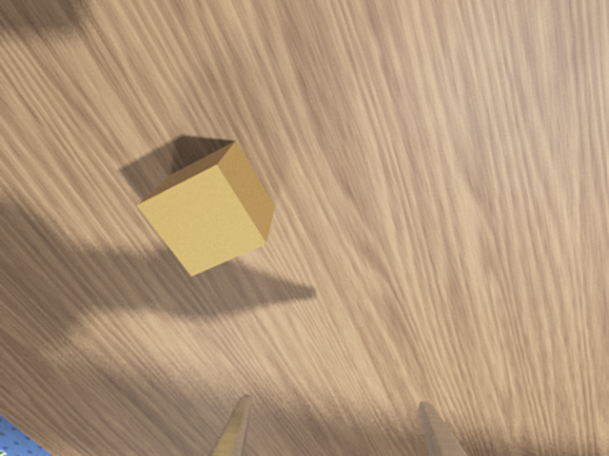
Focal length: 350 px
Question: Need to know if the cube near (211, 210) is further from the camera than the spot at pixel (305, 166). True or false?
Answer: False.

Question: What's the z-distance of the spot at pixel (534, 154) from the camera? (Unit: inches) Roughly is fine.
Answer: 5

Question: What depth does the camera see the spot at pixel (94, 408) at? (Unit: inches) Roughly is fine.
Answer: 7

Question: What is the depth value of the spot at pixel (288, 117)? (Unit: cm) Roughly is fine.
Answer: 11

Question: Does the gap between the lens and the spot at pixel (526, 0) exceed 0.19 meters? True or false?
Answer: False.

